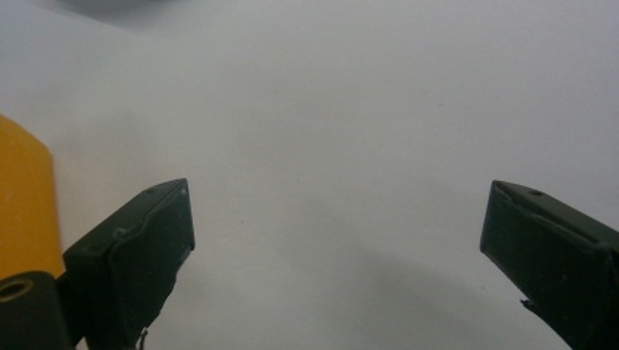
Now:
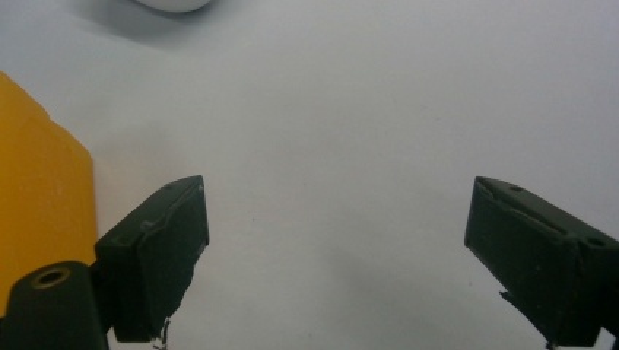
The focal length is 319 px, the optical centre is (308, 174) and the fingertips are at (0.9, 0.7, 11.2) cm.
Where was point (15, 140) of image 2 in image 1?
out of view
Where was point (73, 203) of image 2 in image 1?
[27, 209]
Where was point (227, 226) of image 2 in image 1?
[212, 229]
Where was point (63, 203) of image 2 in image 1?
[13, 212]
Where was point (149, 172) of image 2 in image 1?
[119, 168]
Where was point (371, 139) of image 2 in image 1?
[368, 129]
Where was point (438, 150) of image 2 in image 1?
[442, 142]
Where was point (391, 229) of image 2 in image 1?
[396, 229]
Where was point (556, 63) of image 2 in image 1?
[559, 49]
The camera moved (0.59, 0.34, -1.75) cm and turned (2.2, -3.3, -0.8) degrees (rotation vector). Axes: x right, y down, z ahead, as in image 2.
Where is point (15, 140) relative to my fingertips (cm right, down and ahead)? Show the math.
In image 1: out of view, so can't triangulate
Estimated depth ~ 12.1 cm
Right of the camera ~ -11.3 cm
Down from the camera ~ -1.3 cm
From the fingertips = (right, down, depth) - fingertips = (-11.3, -1.3, 12.1) - (0.9, 0.7, 11.2) = (-12.2, -2.0, 0.9) cm
Is that point where the fingertips would close? no
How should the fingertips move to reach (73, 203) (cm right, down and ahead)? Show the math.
In image 1: (27, 209)
Lens distortion: small
Corrected for the turn = (27, 209) rotated by (-2.2, 3.3, 0.8) degrees = (56, 216)
Shift in x = 56 - 73 = -17 px
Pixels from centre = 56 - 308 = -252 px
Depth = (focal length * move right - pixels from centre * move ahead) / shift = (319 * 0.59 - (-252) * (-1.75)) / (-17) = (188.21 - 441) / (-17) = -252.79 / (-17) = 14.9 cm
Right of the camera = (x - centre x) * depth / focal length = (73 - 308) * 14.9 / 319 = -11.0 cm
Down from the camera = (y - centre y) * depth / focal length = (203 - 174) * 14.9 / 319 = 1.4 cm
From the fingertips = (right, down, depth) - fingertips = (-11.0, 1.4, 14.9) - (0.9, 0.7, 11.2) = (-11.9, 0.7, 3.7) cm
Is that point where the fingertips would close? no
